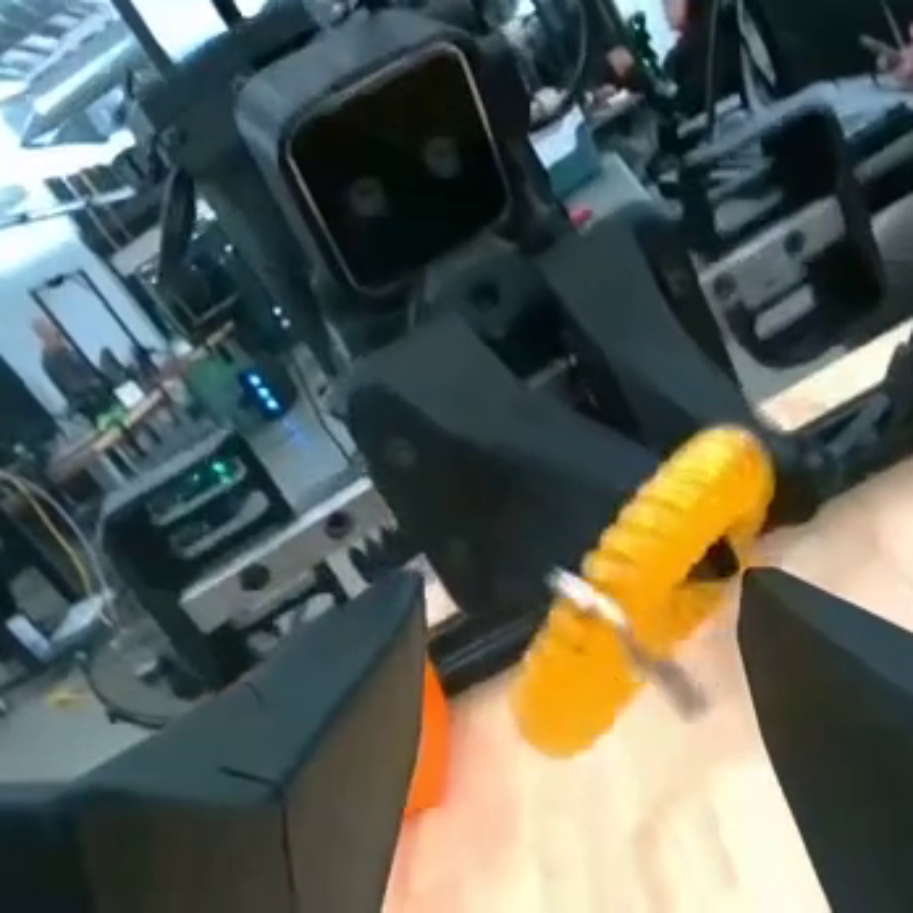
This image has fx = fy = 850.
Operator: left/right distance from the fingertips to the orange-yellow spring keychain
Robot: Right: 0.007m.
